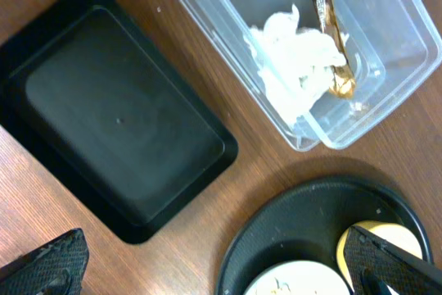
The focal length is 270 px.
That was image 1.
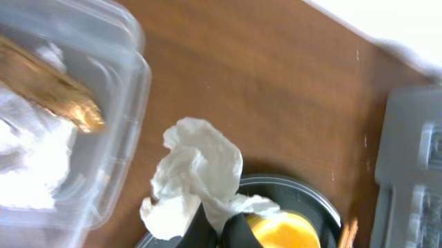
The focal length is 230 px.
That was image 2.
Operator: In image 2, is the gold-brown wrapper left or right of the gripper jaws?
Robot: left
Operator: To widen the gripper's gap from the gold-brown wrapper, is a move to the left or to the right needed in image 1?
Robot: left
